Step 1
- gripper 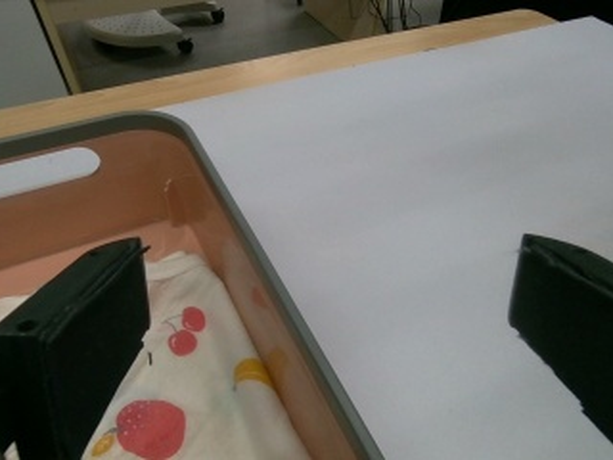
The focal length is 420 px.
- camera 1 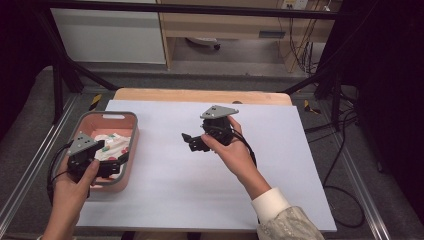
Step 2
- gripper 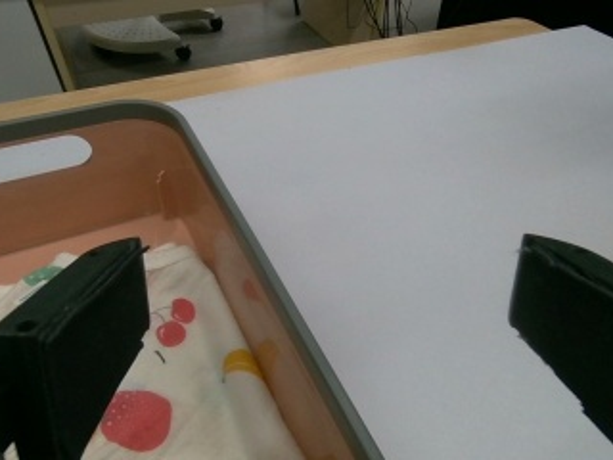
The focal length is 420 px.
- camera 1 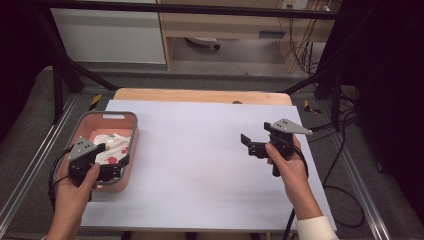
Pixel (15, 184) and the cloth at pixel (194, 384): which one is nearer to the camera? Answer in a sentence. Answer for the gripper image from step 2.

The closer one is the cloth at pixel (194, 384).

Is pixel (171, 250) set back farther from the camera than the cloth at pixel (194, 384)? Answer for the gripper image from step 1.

yes

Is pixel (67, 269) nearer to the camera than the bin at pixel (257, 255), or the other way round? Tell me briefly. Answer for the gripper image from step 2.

Should be pixel (67, 269).

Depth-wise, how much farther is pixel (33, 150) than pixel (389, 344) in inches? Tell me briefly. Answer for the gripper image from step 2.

Just about 3.7 inches.

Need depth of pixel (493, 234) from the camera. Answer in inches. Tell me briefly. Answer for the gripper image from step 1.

About 12.6 inches from the camera.

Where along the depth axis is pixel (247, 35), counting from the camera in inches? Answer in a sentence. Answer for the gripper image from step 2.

Pixel (247, 35) sits about 75.6 inches away.

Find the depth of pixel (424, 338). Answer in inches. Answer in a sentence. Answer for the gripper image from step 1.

I'd estimate 10.2 inches.

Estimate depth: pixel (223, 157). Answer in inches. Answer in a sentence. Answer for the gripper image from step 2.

I'd estimate 14.0 inches.

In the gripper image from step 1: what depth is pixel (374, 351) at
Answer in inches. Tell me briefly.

Somewhere near 9.9 inches.

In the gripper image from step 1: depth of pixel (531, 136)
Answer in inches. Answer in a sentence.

Pixel (531, 136) sits about 16.1 inches away.

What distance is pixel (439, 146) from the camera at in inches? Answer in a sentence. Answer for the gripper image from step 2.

It's about 15.3 inches away.

